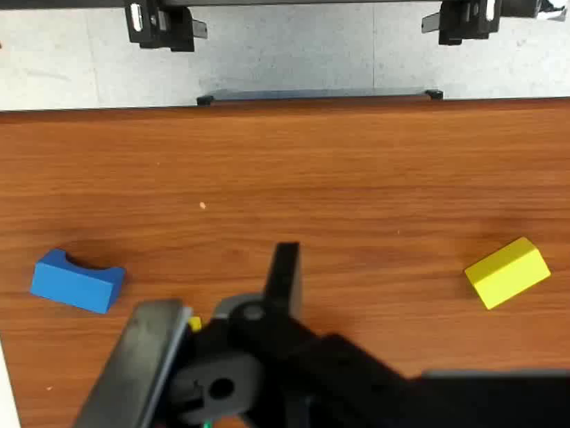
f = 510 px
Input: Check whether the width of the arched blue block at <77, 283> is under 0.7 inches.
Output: no
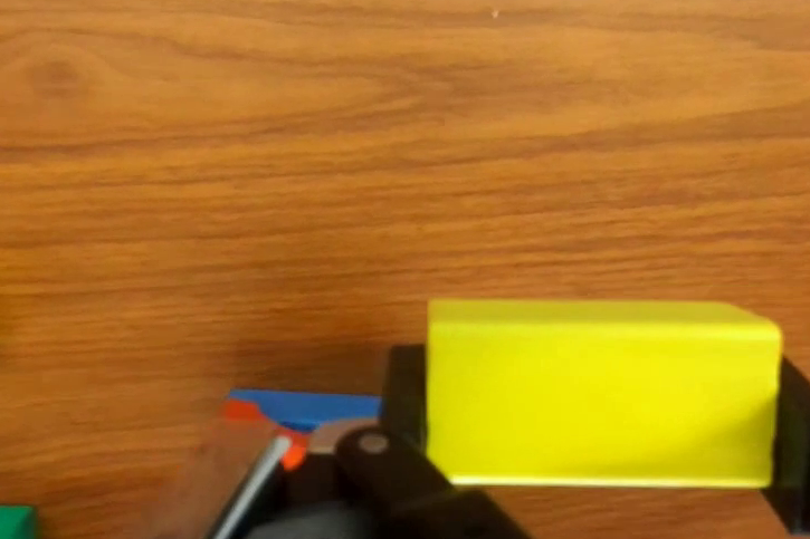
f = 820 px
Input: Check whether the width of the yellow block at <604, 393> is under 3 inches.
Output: yes
